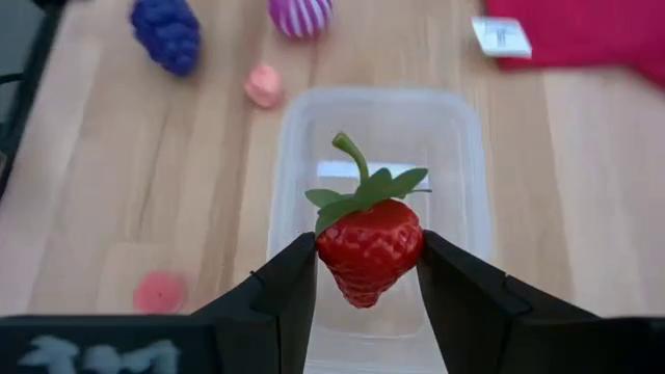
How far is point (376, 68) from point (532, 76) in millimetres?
128

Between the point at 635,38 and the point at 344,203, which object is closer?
the point at 344,203

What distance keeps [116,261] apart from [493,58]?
0.333 m

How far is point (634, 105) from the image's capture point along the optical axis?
0.264 m

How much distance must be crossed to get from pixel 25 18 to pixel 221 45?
183 mm

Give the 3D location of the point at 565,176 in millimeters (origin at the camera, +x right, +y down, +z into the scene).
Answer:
(174, -9, 249)

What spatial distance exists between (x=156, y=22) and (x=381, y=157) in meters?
0.195

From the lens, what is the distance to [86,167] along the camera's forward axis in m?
0.258

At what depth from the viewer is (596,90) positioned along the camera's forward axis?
0.882ft

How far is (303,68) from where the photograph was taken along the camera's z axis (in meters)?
0.279

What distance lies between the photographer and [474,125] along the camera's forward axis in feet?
0.669

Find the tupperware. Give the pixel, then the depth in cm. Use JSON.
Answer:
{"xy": [379, 124], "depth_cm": 26.4}

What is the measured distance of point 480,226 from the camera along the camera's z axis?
0.785 ft

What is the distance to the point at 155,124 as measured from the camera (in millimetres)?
267

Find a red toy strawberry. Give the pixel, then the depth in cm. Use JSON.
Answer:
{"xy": [370, 249], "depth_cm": 9.1}

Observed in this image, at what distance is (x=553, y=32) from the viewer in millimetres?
279

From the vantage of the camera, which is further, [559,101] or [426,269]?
[559,101]

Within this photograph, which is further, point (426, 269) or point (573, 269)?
point (573, 269)

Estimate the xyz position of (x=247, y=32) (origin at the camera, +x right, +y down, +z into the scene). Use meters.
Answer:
(-0.075, -0.136, 0.290)
